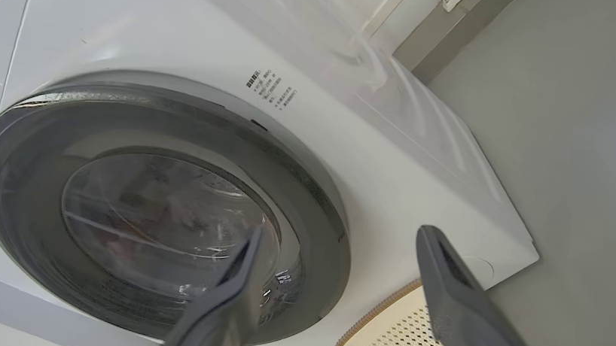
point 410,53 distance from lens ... 123.8 cm
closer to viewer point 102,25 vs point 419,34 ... point 102,25
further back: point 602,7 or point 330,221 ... point 602,7
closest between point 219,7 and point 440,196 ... point 219,7
